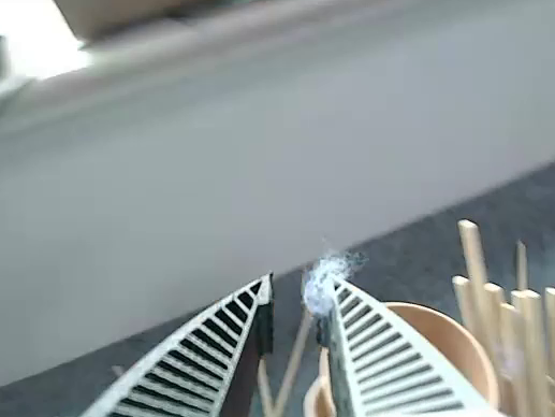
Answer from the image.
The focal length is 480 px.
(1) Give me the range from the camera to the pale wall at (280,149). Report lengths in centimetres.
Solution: 41.5
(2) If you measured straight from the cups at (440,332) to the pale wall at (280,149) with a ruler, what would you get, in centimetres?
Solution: 22.5
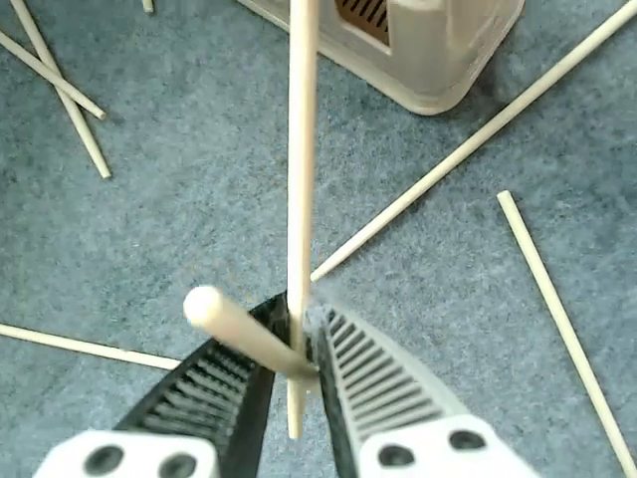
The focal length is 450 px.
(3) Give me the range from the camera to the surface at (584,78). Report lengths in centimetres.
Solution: 19.9
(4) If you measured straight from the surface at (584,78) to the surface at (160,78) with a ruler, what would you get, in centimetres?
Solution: 20.4
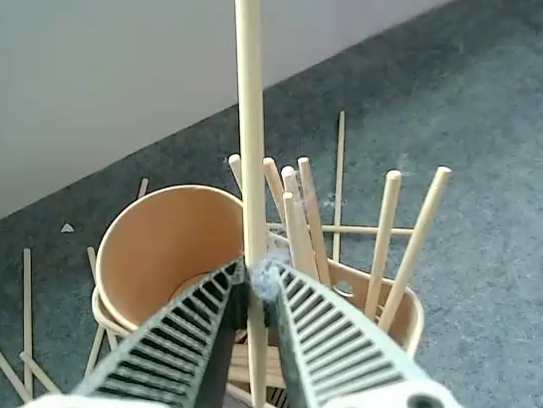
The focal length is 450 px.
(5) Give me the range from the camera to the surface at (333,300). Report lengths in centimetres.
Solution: 11.1
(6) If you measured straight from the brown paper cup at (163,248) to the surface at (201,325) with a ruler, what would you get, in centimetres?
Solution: 14.6
